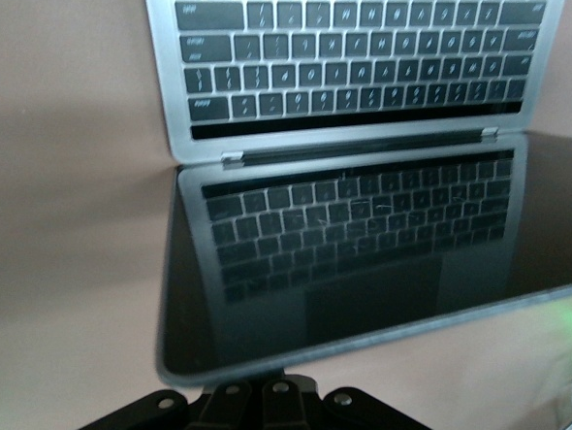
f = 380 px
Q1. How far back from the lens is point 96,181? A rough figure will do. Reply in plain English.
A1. The distance from the camera to point 96,181 is 26 centimetres.

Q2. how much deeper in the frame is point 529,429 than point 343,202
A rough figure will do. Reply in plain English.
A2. How much farther point 529,429 is than point 343,202 from the camera: 41 centimetres.

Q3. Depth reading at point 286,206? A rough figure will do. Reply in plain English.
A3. The estimated depth of point 286,206 from the camera is 21 centimetres.

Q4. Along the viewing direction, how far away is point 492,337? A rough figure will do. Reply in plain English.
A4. Point 492,337 appears at a camera distance of 47 centimetres.

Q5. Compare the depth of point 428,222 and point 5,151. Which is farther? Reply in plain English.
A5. Measured from the camera, the farther of point 428,222 and point 5,151 is point 5,151.

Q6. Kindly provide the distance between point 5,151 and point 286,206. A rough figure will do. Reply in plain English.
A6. Point 286,206 lies at a distance from point 5,151 of about 18 centimetres.

